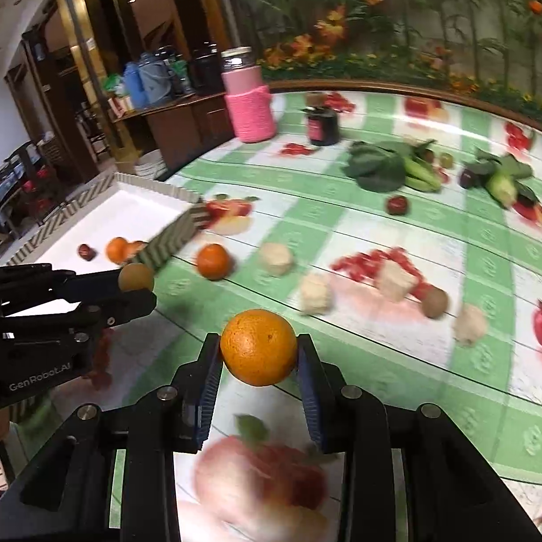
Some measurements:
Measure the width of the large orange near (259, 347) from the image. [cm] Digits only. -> 3.1
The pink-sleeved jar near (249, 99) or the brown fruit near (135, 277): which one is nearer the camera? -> brown fruit
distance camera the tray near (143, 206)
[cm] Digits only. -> 35.8
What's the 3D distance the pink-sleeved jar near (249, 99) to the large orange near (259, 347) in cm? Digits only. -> 44.6
